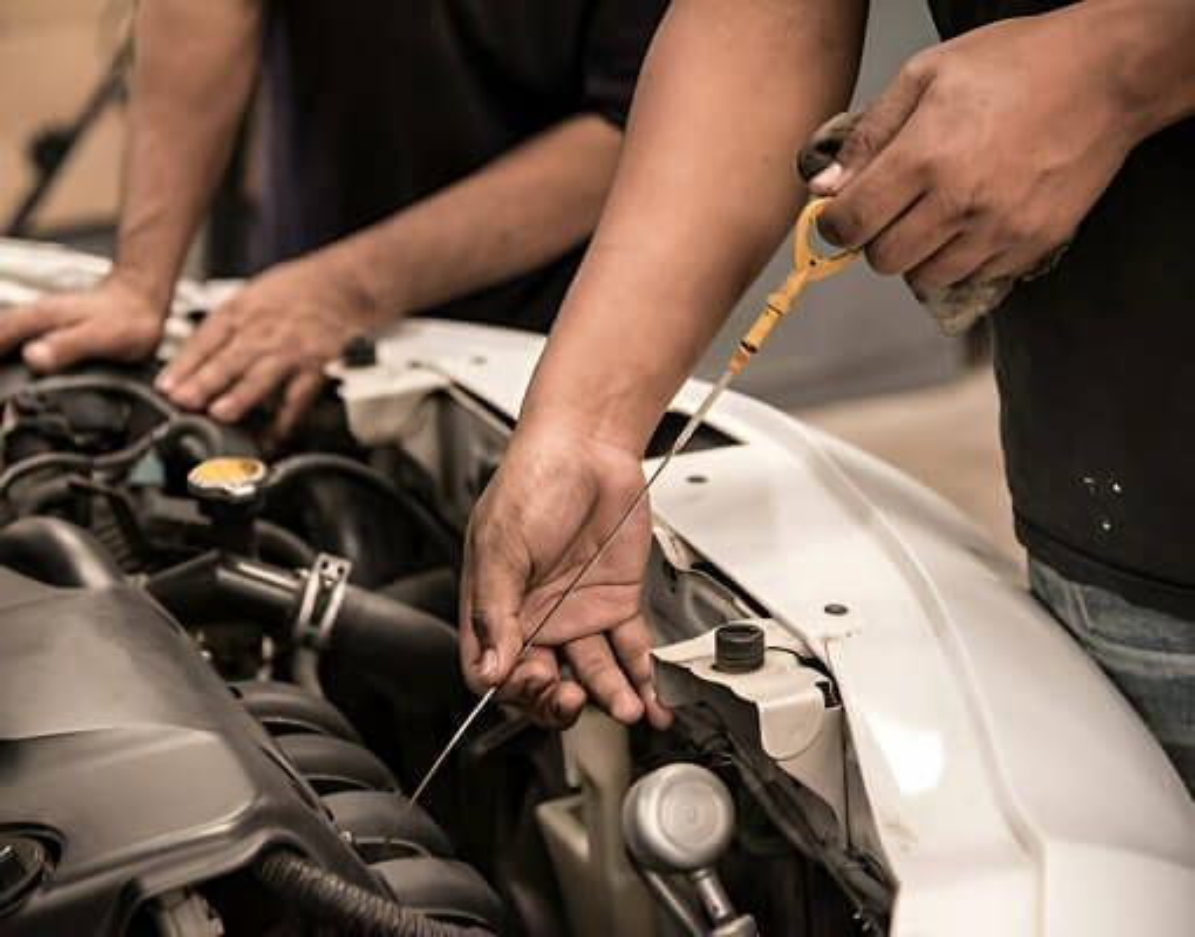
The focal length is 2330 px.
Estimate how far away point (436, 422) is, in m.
1.573
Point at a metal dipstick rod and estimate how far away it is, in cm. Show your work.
Pixel: (739, 359)
Opposite edges: (415, 799), (828, 200)
Span in the image = √((828 − 415)² + (799 − 200)²) = 728 px
Physical span ≈ 37.0 cm
Distance = focal length × physical span / span in the image = 2330 × 37.0 / 728 = 118.4 cm
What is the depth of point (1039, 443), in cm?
121.3
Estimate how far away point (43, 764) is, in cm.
106.9
